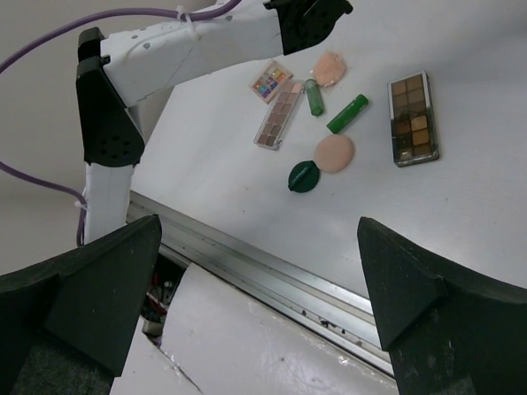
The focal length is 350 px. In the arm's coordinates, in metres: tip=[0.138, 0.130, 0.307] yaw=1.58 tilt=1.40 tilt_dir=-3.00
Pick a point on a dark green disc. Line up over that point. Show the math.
Dark green disc: at (304, 176)
Spot straight below the gripper: (439, 305)
Gap right in the image: about -0.146 m
Gap up in the image: about 0.192 m
Image right, in the arm's axes = (cos(yaw), sin(yaw)) = (cos(1.58), sin(1.58)) = (-0.009, 1.000)
Image up, in the arm's axes = (-sin(yaw), cos(yaw)) = (-1.000, -0.009)
Move = gap right * image right + gap up * image up = -0.146 * (-0.009, 1.000) + 0.192 * (-1.000, -0.009) = (-0.191, -0.148) m
Target = tip + move = (0.138, 0.130) + (-0.191, -0.148) = (-0.053, -0.018) m
Length of the move = sqrt((-0.191)^2 + (-0.148)^2) = 0.242 m
Lined up before the move (within 0.02 m)? 0.242 >= 0.02, so no
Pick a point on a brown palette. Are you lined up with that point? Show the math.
Brown palette: at (413, 118)
Spot straight below the gripper: (439, 305)
Gap right in the image: about 0.018 m, ignoring height (the point only appears left of the landing spot because of the viewpoint)
Gap up in the image: about 0.227 m
Image right, in the arm's axes = (cos(yaw), sin(yaw)) = (cos(1.58), sin(1.58)) = (-0.009, 1.000)
Image up, in the arm's axes = (-sin(yaw), cos(yaw)) = (-1.000, -0.009)
Move = gap right * image right + gap up * image up = 0.018 * (-0.009, 1.000) + 0.227 * (-1.000, -0.009) = (-0.227, 0.016) m
Target = tip + move = (0.138, 0.130) + (-0.227, 0.016) = (-0.089, 0.146) m
Length of the move = sqrt((-0.227)^2 + 0.016^2) = 0.228 m
Lined up (within 0.02 m)? 0.228 >= 0.02, so no
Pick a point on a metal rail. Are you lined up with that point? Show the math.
Metal rail: at (272, 271)
Spot straight below the gripper: (439, 305)
Gap right in the image: about -0.217 m
Gap up in the image: about 0.066 m
Image right, in the arm's axes = (cos(yaw), sin(yaw)) = (cos(1.58), sin(1.58)) = (-0.009, 1.000)
Image up, in the arm's axes = (-sin(yaw), cos(yaw)) = (-1.000, -0.009)
Move = gap right * image right + gap up * image up = -0.217 * (-0.009, 1.000) + 0.066 * (-1.000, -0.009) = (-0.064, -0.218) m
Target = tip + move = (0.138, 0.130) + (-0.064, -0.218) = (0.074, -0.088) m
Length of the move = sqrt((-0.064)^2 + (-0.218)^2) = 0.227 m
Lined up (within 0.02 m)? 0.227 >= 0.02, so no
